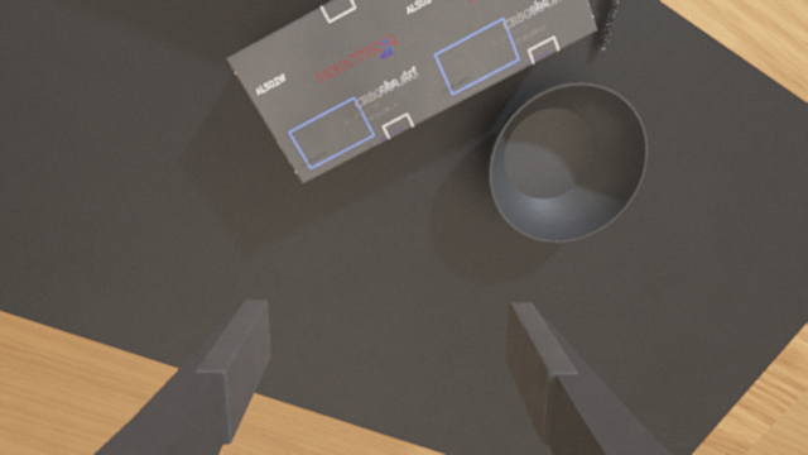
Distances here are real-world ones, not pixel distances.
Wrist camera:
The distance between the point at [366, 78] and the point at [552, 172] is 0.14 m.
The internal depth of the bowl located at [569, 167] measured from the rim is 0.03 m.
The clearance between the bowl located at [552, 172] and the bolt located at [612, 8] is 0.03 m.
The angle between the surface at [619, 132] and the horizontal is 58°.
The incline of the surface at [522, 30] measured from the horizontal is 0°.
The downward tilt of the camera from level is 67°.
